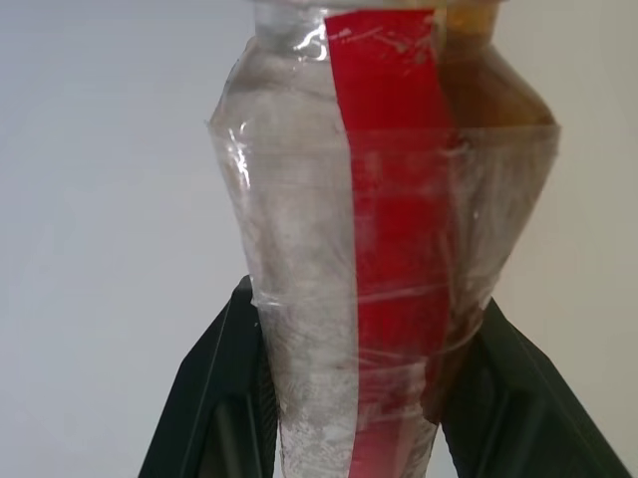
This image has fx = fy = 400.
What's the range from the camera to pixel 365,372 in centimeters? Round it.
Roughly 7 centimetres.
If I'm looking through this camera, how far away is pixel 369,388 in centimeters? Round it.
Roughly 7 centimetres.
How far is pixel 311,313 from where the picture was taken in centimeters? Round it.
Roughly 7 centimetres.
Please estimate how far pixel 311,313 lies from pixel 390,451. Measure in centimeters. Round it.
Roughly 3 centimetres.
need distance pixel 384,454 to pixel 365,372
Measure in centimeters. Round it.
Roughly 2 centimetres.
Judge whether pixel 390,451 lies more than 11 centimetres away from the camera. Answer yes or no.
No.
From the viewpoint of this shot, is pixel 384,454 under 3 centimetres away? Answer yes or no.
No.
